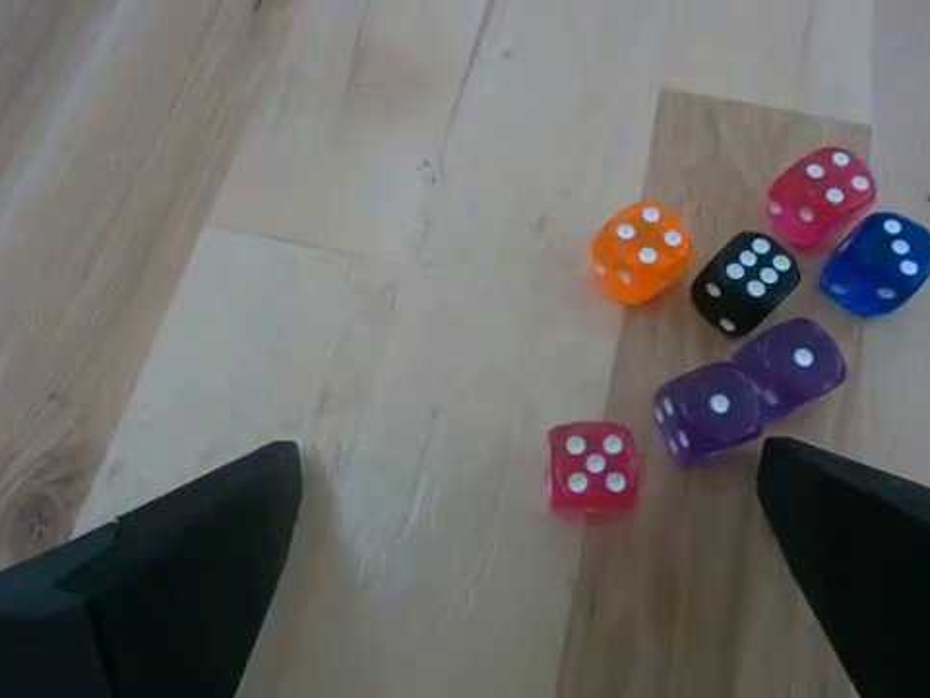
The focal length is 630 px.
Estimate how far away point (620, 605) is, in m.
0.104
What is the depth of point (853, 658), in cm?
8.6
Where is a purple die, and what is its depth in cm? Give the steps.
Pixel: (791, 359)
Edges: (756, 384), (832, 341)
Span in pixels = √((832 − 756)² + (384 − 341)²) = 87 px
Physical span ≈ 1.4 cm
Depth = focal length × physical span / span in pixels = 630 × 1.4 / 87 = 10.1 cm
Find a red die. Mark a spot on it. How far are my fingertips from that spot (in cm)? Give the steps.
Where the fingertips would meet: at (540, 464), depth ≈ 11.0 cm
Red die: at (820, 192), depth ≈ 11.6 cm
Ahead = object depth − fingertip depth = 11.6 − 11.0 = 0.6 cm
Right of the fingertips ≈ 5.3 cm
Down from the fingertips ≈ -4.9 cm
Total distance = √(ahead² + right² + down²) = √(0.6² + 5.3² + (-4.9)²) = 7.2 cm
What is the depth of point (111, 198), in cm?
13.1
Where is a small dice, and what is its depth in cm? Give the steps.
Pixel: (880, 264)
Edges: (847, 236), (913, 294)
Span in pixels = √((913 − 847)² + (294 − 236)²) = 88 px
Physical span ≈ 1.5 cm
Depth = focal length × physical span / span in pixels = 630 × 1.5 / 88 = 10.7 cm
